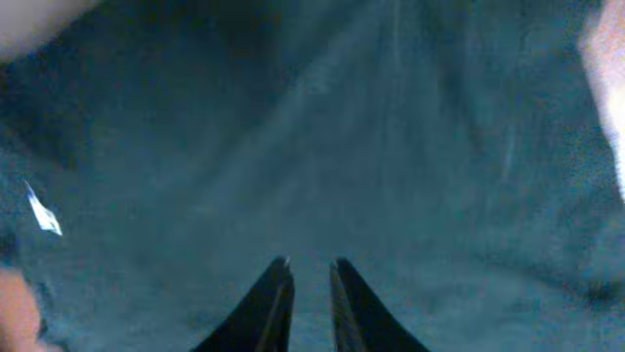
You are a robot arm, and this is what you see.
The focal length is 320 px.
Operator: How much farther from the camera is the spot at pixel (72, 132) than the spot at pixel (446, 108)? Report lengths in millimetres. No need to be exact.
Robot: Roughly 103 millimeters farther from the camera.
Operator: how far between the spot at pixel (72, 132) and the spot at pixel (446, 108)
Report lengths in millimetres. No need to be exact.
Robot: Roughly 285 millimeters.
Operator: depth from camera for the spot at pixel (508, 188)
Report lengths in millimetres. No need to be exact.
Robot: Maybe 161 millimeters.
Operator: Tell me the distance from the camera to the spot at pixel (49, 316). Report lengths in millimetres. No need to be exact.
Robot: Its depth is about 389 millimeters.
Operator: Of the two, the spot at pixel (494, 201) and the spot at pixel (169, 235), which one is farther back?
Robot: The spot at pixel (169, 235), it's more distant.
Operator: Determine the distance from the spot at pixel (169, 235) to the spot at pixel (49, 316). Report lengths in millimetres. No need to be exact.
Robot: Straight line: 273 millimeters.
